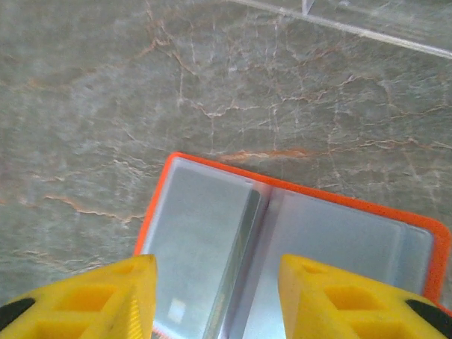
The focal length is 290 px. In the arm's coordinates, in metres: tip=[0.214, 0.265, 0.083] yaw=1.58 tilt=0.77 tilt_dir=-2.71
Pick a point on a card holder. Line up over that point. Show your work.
Card holder: pixel (304, 232)
Going straight down, the gripper lands at: (259, 254)
Gap right in the picture ≈ 0.022 m
Gap up in the picture ≈ 0.011 m
Picture right, in the arm's axes = (cos(yaw), sin(yaw)) = (cos(1.58), sin(1.58)) = (-0.009, 1.000)
Picture up, in the arm's axes = (-sin(yaw), cos(yaw)) = (-1.000, -0.009)
Move = gap right · picture right + gap up · picture up = 0.022 · (-0.009, 1.000) + 0.011 · (-1.000, -0.009) = (-0.011, 0.022) m
Goal = tip + move = (0.214, 0.265) + (-0.011, 0.022) = (0.203, 0.287) m
Distance to move = √((-0.011)² + 0.022²) = 0.025 m
Lined up before the move (within 0.02 m)? 0.025 ≥ 0.02, so no
